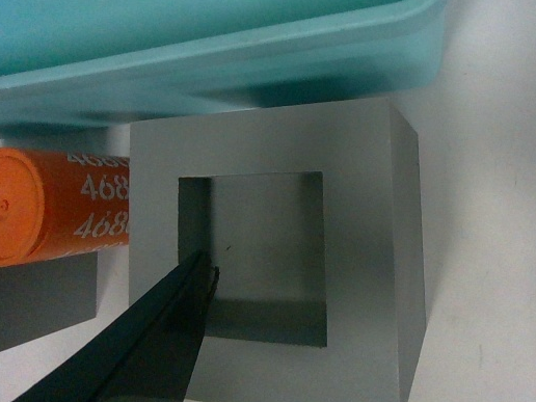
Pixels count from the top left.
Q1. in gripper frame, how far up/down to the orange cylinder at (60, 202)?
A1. You'd move 2.4 centimetres down.

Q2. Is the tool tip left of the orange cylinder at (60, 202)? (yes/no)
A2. no

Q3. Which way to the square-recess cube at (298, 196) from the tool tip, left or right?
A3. Left, judging by the image.

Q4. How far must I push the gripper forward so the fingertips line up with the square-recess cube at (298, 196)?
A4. It's 3.4 centimetres.

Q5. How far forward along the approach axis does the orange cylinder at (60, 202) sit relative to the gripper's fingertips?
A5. Around 5.5 centimetres to go.

